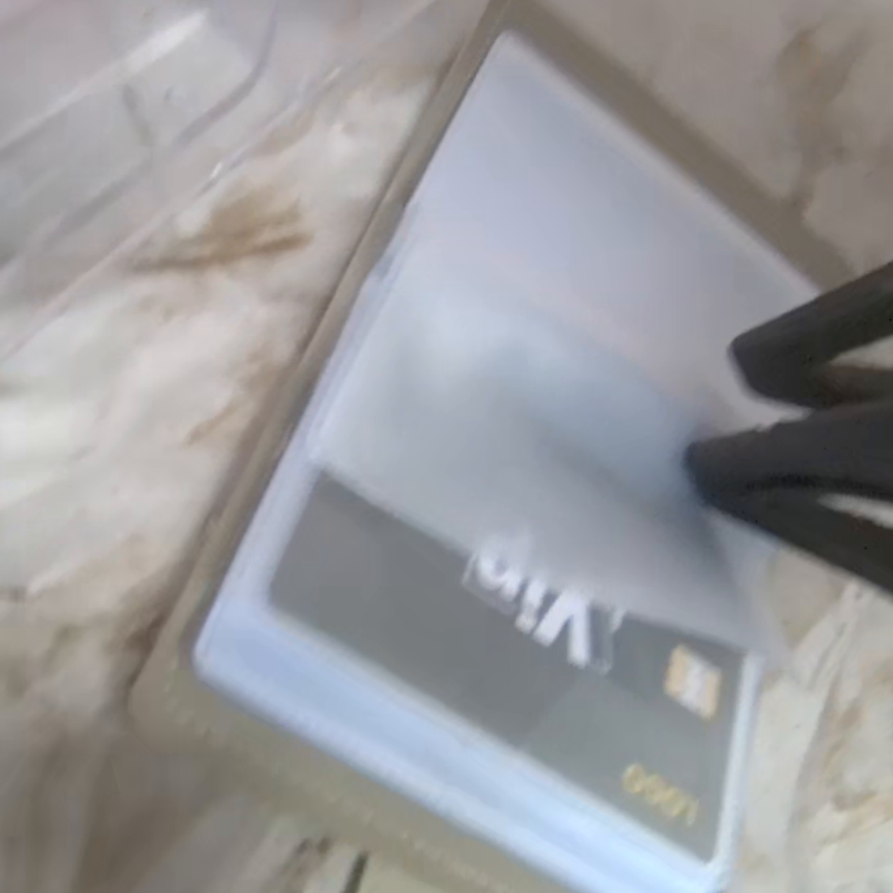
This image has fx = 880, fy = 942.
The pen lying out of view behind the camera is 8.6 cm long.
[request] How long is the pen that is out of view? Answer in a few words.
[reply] 8.6 cm long
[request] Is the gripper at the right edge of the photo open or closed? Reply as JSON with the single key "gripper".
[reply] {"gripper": "open"}
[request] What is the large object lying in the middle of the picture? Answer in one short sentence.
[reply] It is a wallet-like holder with clear plastic sleeves.
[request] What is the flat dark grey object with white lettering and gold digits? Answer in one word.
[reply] Card
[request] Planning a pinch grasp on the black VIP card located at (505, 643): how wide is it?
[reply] Approximately 2.7 cm
